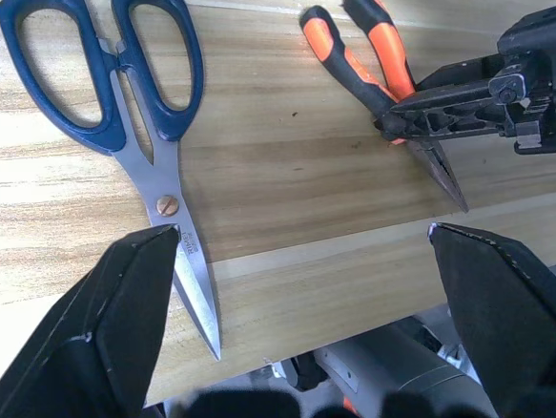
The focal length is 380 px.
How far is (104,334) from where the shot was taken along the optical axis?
6.2 cm

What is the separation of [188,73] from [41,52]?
65 millimetres

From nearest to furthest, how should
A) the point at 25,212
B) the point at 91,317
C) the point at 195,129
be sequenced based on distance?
the point at 91,317 < the point at 25,212 < the point at 195,129

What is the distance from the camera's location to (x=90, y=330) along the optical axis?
6.0cm

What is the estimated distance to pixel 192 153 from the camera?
0.603ft

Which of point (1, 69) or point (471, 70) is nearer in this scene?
point (1, 69)

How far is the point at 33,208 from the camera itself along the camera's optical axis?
0.15 metres

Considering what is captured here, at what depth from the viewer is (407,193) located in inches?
9.30

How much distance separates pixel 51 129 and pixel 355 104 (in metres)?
0.16

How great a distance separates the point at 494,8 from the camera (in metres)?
0.30

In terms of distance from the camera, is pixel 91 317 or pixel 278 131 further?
pixel 278 131

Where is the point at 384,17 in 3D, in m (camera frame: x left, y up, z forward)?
(-0.067, 0.120, 0.232)

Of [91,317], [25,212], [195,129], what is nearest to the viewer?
[91,317]

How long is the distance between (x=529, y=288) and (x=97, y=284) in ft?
0.26

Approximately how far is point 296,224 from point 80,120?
0.12 m

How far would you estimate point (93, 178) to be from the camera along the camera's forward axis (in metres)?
0.16

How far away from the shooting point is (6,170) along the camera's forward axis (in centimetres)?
15.1

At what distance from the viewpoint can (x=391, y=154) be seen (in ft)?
0.77

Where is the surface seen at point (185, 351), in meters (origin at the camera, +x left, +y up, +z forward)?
(0.042, -0.065, 0.171)

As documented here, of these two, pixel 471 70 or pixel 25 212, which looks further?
pixel 471 70

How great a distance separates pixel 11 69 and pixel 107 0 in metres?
0.06

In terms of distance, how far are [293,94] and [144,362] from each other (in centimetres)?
17.0

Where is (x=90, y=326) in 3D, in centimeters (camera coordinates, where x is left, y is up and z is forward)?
(3.1, -1.9, 6.1)
